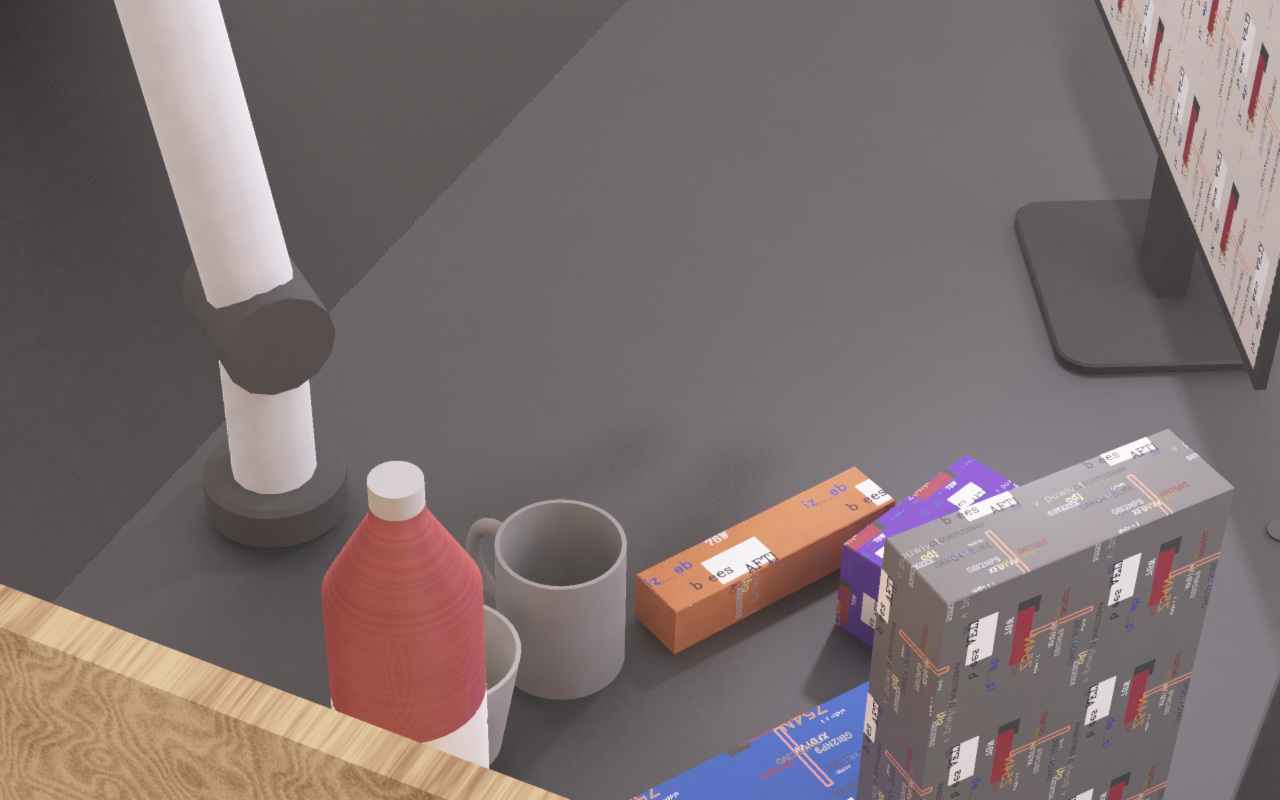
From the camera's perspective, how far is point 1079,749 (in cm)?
138.6

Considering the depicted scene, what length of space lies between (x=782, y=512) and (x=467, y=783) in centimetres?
78.4

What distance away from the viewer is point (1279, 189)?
156.9cm

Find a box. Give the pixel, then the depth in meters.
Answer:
(756, 560), 1.622 meters

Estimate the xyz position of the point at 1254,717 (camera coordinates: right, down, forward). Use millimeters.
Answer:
(400, 207, 1573)

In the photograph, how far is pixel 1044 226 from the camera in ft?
6.491

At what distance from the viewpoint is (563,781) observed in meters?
1.521

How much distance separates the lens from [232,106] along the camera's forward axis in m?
1.474

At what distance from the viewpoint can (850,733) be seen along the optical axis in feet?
4.968

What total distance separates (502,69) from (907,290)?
1785 millimetres

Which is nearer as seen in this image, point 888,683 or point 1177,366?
point 888,683

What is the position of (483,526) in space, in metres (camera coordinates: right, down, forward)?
(-0.102, 0.083, 1.580)

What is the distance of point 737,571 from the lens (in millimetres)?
1613

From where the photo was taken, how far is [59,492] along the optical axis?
2.866 metres

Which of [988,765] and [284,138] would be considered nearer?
[988,765]

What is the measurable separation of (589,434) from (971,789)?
20.50 inches

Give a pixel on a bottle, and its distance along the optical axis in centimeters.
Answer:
(408, 623), 128.4 centimeters

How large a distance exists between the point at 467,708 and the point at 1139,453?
397 millimetres

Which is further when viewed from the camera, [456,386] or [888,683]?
[456,386]
